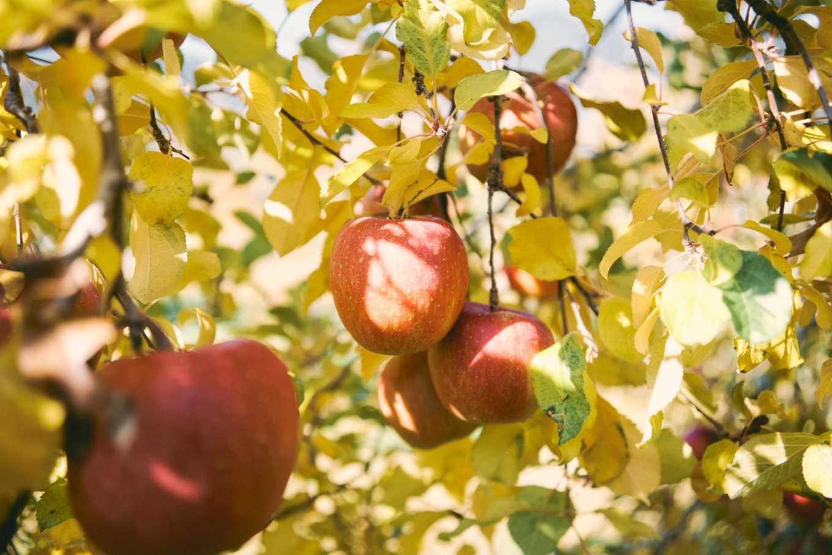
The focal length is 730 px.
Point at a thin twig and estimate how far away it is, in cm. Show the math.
Location: (492, 187)
Endpoints: (491, 310), (497, 97)
Size in pixels = sqrt((497 - 491)^2 + (310 - 97)^2) = 213 px
Actual size ≈ 14.3 cm
Depth = focal length * actual size / size in pixels = 730 * 14.3 / 213 = 49.0 cm
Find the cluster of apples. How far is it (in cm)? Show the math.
Location: (431, 330)
Endpoints: (353, 220), (497, 422)
Size in pixels = sqrt((497 - 353)^2 + (422 - 220)^2) = 248 px
Actual size ≈ 15.4 cm
Depth = focal length * actual size / size in pixels = 730 * 15.4 / 248 = 45.3 cm
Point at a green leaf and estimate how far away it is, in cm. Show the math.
Location: (561, 386)
Endpoints: (557, 343), (568, 440)
Size in pixels = sqrt((568 - 557)^2 + (440 - 343)^2) = 98 px
Actual size ≈ 5.2 cm
Depth = focal length * actual size / size in pixels = 730 * 5.2 / 98 = 38.7 cm
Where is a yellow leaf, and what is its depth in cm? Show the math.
Location: (156, 258)
Endpoints: (152, 300), (158, 225)
Size in pixels = sqrt((158 - 152)^2 + (300 - 225)^2) = 75 px
Actual size ≈ 4.1 cm
Depth = focal length * actual size / size in pixels = 730 * 4.1 / 75 = 39.9 cm
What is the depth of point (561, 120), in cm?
58.5
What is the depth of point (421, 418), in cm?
53.2
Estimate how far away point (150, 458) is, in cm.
27.5
